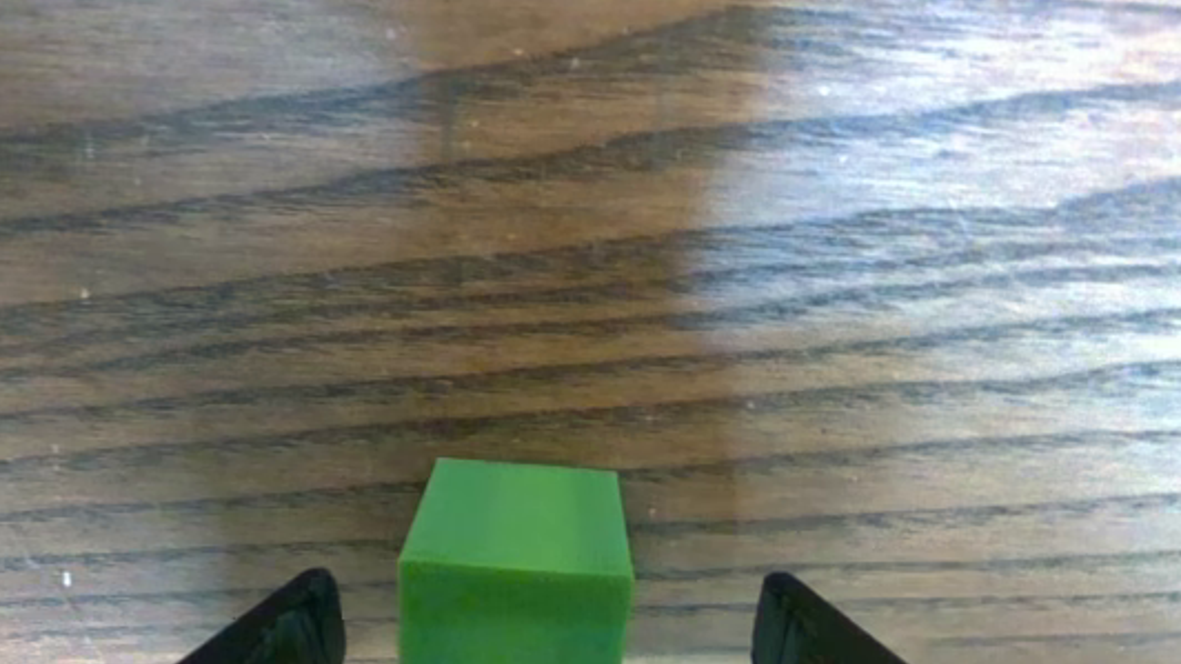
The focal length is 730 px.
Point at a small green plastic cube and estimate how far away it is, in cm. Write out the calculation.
Position in the image: (513, 567)
Edges: (400, 598), (628, 613)
Span in pixels = √((628 − 400)² + (613 − 598)²) = 228 px
True span ≈ 2.5 cm
Distance from the camera = focal length × true span ÷ span in pixels = 730 × 2.5 ÷ 228 = 8.0 cm
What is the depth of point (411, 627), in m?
0.081
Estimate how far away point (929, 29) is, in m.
0.084
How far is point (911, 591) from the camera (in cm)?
10.9
